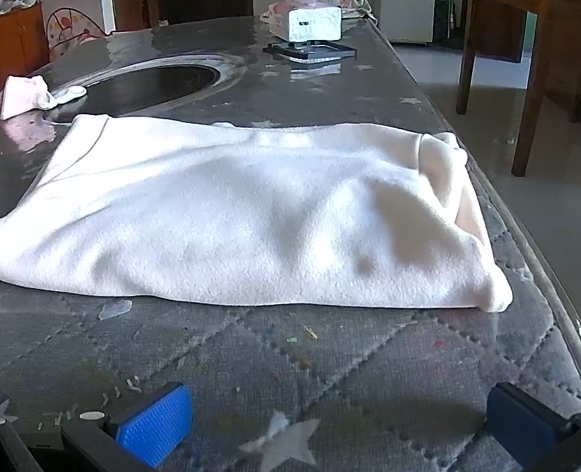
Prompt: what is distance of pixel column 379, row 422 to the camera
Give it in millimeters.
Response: 144 millimetres

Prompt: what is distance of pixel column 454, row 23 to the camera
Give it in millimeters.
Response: 3834 millimetres

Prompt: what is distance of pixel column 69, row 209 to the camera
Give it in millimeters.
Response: 229 millimetres

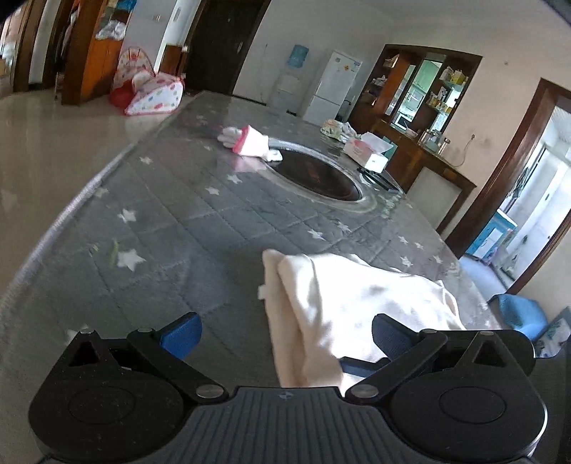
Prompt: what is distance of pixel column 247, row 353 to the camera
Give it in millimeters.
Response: 191 millimetres

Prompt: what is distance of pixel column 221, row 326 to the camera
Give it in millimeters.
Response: 201 millimetres

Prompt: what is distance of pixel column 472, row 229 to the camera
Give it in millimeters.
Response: 1988 millimetres

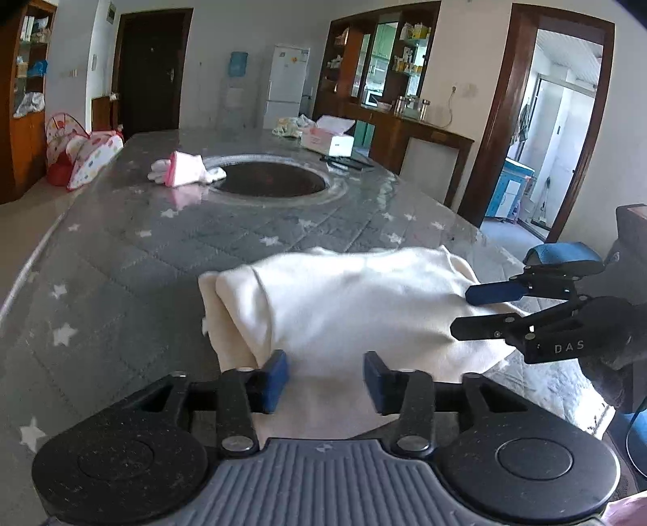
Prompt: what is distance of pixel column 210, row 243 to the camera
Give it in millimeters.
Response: 306 millimetres

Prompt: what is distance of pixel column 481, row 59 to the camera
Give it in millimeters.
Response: 1610 millimetres

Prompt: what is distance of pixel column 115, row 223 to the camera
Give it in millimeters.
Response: 310 millimetres

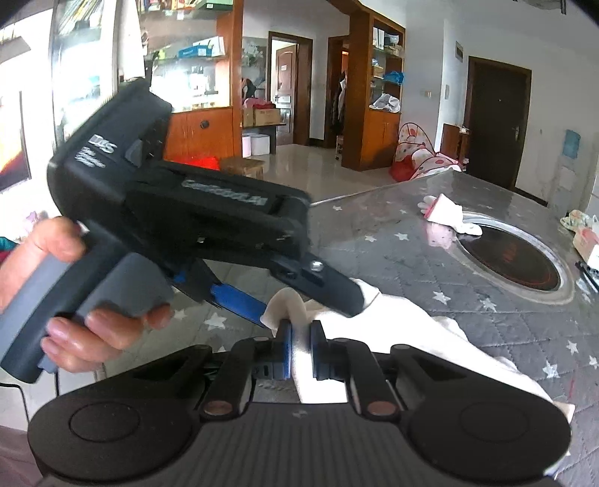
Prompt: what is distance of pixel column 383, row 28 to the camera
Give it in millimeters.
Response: 2522 millimetres

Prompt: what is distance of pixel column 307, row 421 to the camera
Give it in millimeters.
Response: 52 millimetres

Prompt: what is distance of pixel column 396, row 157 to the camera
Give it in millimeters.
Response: 3501 millimetres

